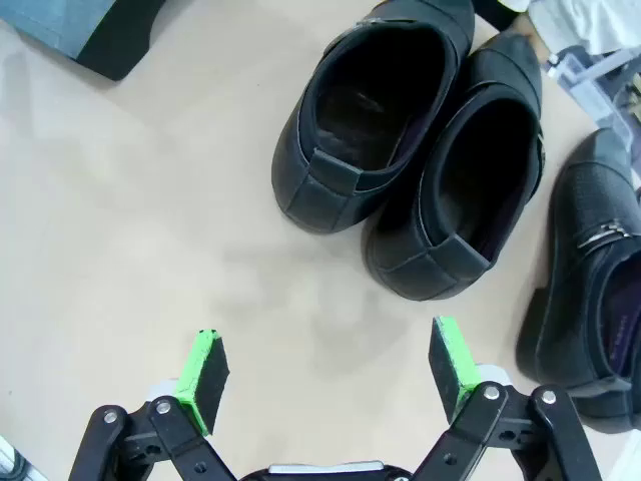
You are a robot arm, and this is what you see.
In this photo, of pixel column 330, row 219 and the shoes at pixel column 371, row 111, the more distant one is the shoes at pixel column 371, row 111.
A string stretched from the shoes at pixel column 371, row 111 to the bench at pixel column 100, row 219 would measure 8 in.
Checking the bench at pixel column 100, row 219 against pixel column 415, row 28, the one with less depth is pixel column 415, row 28.
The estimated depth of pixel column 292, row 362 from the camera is 9 in.
